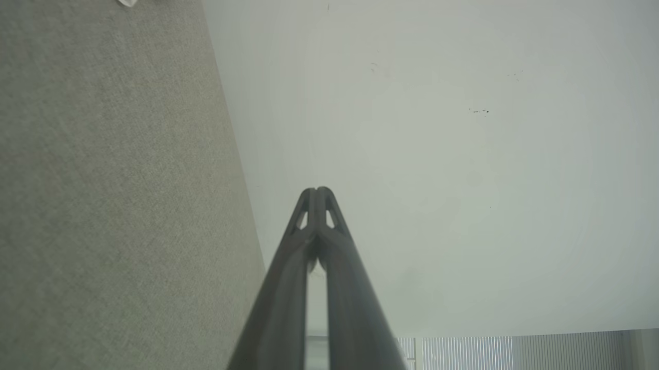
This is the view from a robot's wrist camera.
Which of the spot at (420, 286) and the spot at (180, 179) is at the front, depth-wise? The spot at (180, 179).
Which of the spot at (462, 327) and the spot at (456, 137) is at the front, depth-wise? The spot at (456, 137).
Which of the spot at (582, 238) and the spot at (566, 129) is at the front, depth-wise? The spot at (566, 129).
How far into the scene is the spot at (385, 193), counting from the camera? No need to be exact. ~688 mm.
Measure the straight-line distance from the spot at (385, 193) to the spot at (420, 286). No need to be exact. ~451 mm.
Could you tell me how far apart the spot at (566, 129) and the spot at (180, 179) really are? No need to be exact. ~776 mm.
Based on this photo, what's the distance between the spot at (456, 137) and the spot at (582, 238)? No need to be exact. ~591 mm.
